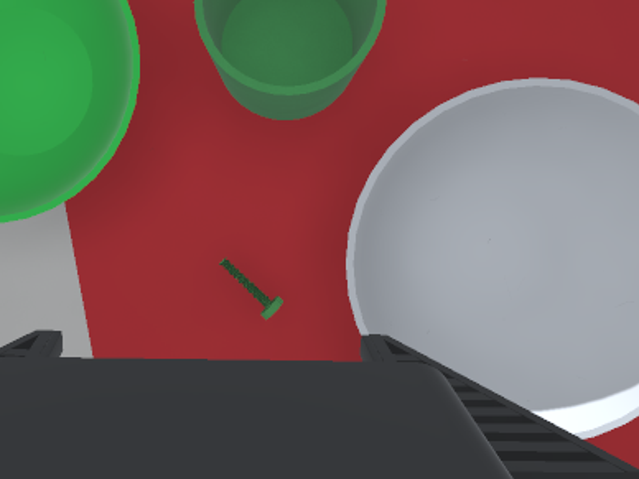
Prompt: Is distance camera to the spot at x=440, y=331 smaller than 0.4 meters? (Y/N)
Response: Y

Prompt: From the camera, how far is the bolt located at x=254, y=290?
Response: 0.293 meters

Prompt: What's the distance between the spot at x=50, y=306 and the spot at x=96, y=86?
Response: 0.108 meters

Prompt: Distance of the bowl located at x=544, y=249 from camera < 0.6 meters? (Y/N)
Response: Y

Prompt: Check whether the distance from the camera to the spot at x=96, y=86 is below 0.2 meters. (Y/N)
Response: N

